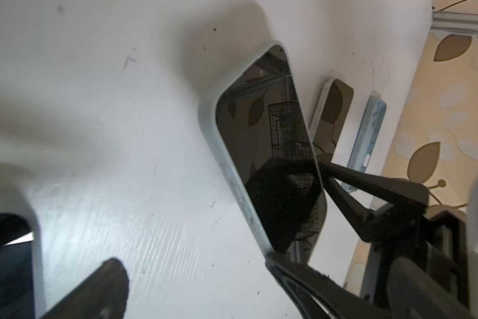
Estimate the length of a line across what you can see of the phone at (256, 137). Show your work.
True size ≈ 11.3 cm
Endpoints: (237, 66), (288, 250)
Size in the image = √((288 - 237)² + (250 - 66)²) = 191 px
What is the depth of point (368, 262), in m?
0.21
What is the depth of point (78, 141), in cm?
10.9
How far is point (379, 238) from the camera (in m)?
0.21
